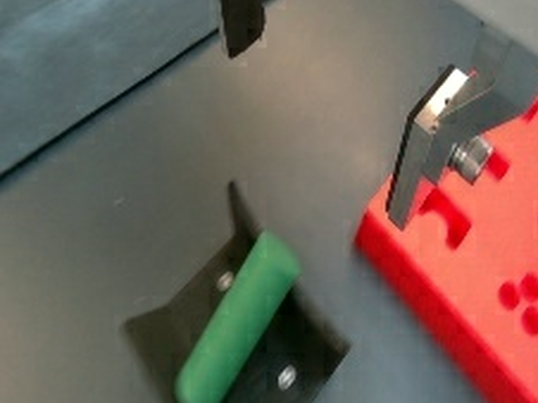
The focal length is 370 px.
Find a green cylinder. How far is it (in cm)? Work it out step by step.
Pixel: (270, 270)
Edge pixels: (214, 315), (255, 340)
Apparent size = √((255 − 214)² + (340 − 315)²) = 48 px
Real size ≈ 3.0 cm
Distance = focal length × real size ÷ apparent size = 370 × 3.0 ÷ 48 = 23.1 cm
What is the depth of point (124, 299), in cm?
30.5
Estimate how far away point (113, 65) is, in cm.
36.7
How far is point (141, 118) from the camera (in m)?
0.372
